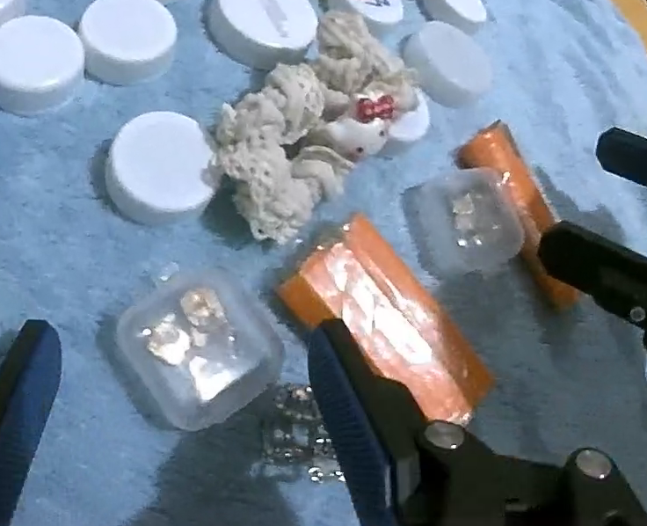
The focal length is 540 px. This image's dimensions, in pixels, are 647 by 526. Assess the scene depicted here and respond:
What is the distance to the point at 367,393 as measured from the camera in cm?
9.8

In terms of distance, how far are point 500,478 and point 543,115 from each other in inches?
8.32

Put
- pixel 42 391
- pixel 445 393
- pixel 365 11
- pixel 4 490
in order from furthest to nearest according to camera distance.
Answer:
1. pixel 365 11
2. pixel 445 393
3. pixel 42 391
4. pixel 4 490

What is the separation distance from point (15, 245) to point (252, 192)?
6.3cm

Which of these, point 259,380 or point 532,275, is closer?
point 259,380

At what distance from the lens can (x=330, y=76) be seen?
0.150 metres

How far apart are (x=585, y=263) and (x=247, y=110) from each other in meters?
0.110

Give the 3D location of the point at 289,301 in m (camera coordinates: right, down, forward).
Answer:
(-0.009, 0.010, 0.145)

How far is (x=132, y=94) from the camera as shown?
0.492 feet

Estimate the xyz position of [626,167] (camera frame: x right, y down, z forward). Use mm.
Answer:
(130, -34, 199)

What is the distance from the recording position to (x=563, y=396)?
0.617 ft

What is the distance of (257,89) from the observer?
0.562 ft

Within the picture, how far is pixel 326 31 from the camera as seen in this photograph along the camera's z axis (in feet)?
0.494

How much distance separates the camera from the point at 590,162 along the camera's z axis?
248 mm

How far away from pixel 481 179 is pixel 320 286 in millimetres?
81

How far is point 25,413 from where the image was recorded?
0.280 feet

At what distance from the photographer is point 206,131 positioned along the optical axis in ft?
0.472

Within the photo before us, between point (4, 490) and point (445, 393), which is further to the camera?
point (445, 393)

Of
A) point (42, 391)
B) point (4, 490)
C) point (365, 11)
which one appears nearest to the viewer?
point (4, 490)

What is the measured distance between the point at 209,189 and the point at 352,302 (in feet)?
0.159

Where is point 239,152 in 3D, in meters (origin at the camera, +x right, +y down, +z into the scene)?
(-0.022, -0.029, 0.137)

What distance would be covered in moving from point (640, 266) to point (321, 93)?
0.353 ft

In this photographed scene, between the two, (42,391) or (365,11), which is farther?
(365,11)
